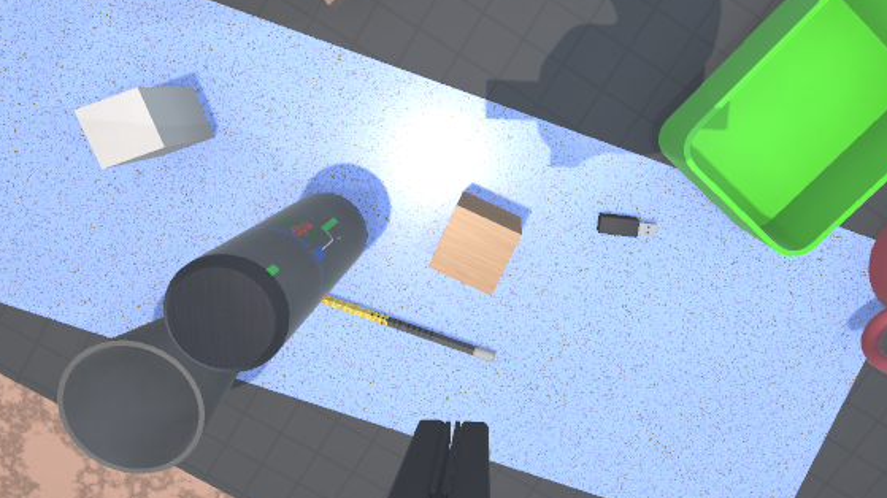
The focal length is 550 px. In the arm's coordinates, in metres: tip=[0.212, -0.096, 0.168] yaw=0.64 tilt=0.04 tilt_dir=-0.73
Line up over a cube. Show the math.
Cube: at (476, 243)
Going straight down, the gripper lands at: (493, 203)
Error right in the picture: about -0.007 m
Error up in the picture: about -0.015 m
Picture right, in the arm's axes = (cos(yaw), sin(yaw)) = (cos(0.64), sin(0.64)) = (0.802, 0.597)
Picture up, in the arm's axes = (-sin(yaw), cos(yaw)) = (-0.597, 0.802)
Move = error right * picture right + error up * picture up = -0.007 * (0.802, 0.597) + (-0.015) * (-0.597, 0.802) = (0.003, -0.016) m
Target = tip + move = (0.212, -0.096) + (0.003, -0.016) = (0.215, -0.112) m
Distance to move = sqrt(0.003^2 + (-0.016)^2) = 0.016 m
Lined up before moving (within 0.02 m)? 0.016 < 0.02, so yes
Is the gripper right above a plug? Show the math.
Plug: at (624, 226)
Going straight down, the gripper lands at: (493, 203)
Error right in the picture: about 0.083 m
Error up in the picture: about -0.009 m
Picture right, in the arm's axes = (cos(yaw), sin(yaw)) = (cos(0.64), sin(0.64)) = (0.802, 0.597)
Picture up, in the arm's axes = (-sin(yaw), cos(yaw)) = (-0.597, 0.802)
Move = error right * picture right + error up * picture up = 0.083 * (0.802, 0.597) + (-0.009) * (-0.597, 0.802) = (0.072, 0.042) m
Target = tip + move = (0.212, -0.096) + (0.072, 0.042) = (0.284, -0.054) m
Distance to move = sqrt(0.072^2 + 0.042^2) = 0.083 m
Lined up (within 0.02 m)? 0.083 >= 0.02, so no
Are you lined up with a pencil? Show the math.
Pencil: at (410, 329)
Going straight down, the gripper lands at: (493, 203)
Error right in the picture: about -0.051 m
Error up in the picture: about -0.087 m
Picture right, in the arm's axes = (cos(yaw), sin(yaw)) = (cos(0.64), sin(0.64)) = (0.802, 0.597)
Picture up, in the arm's axes = (-sin(yaw), cos(yaw)) = (-0.597, 0.802)
Move = error right * picture right + error up * picture up = -0.051 * (0.802, 0.597) + (-0.087) * (-0.597, 0.802) = (0.011, -0.100) m
Target = tip + move = (0.212, -0.096) + (0.011, -0.100) = (0.223, -0.196) m
Distance to move = sqrt(0.011^2 + (-0.100)^2) = 0.101 m
Lined up (within 0.02 m)? 0.101 >= 0.02, so no
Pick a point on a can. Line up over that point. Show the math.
Can: at (262, 283)
Going straight down, the gripper lands at: (493, 203)
Error right in the picture: about -0.090 m
Error up in the picture: about -0.008 m
Picture right, in the arm's axes = (cos(yaw), sin(yaw)) = (cos(0.64), sin(0.64)) = (0.802, 0.597)
Picture up, in the arm's axes = (-sin(yaw), cos(yaw)) = (-0.597, 0.802)
Move = error right * picture right + error up * picture up = -0.090 * (0.802, 0.597) + (-0.008) * (-0.597, 0.802) = (-0.067, -0.060) m
Target = tip + move = (0.212, -0.096) + (-0.067, -0.060) = (0.145, -0.156) m
Distance to move = sqrt((-0.067)^2 + (-0.060)^2) = 0.090 m
Lined up before moving (within 0.02 m)? 0.090 >= 0.02, so no
